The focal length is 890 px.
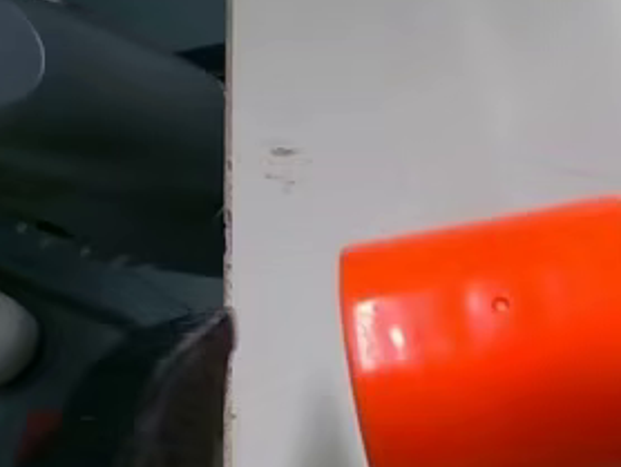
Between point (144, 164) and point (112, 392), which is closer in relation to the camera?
point (112, 392)

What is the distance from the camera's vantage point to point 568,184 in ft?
0.474

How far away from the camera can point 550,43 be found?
15.9 cm

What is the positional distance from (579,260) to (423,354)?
0.062 ft

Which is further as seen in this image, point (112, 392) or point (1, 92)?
point (1, 92)

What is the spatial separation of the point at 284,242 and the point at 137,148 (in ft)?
0.789

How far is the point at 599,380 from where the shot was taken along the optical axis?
8.5 cm

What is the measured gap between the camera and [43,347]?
1.021m

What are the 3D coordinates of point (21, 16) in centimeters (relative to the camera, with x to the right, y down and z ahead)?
(-11.4, -8.6, 35.8)

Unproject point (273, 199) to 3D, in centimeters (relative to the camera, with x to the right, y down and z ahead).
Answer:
(-0.6, -0.6, 15.5)

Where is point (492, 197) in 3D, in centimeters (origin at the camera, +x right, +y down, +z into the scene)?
(3.1, -0.6, 14.6)

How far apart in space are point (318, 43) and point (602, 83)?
5.4 cm

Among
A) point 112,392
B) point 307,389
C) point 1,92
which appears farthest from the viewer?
point 1,92

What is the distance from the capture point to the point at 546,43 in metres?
0.159

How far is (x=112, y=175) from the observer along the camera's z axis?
37.6 centimetres

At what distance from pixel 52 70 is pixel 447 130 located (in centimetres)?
24.1

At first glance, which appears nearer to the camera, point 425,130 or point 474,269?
point 474,269

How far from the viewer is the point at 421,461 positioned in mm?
89

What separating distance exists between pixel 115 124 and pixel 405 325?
300mm

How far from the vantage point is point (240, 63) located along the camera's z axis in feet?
0.561

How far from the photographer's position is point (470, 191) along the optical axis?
14.8 centimetres

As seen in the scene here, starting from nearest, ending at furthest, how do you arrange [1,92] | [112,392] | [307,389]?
[112,392]
[307,389]
[1,92]

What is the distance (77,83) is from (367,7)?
21.6 cm
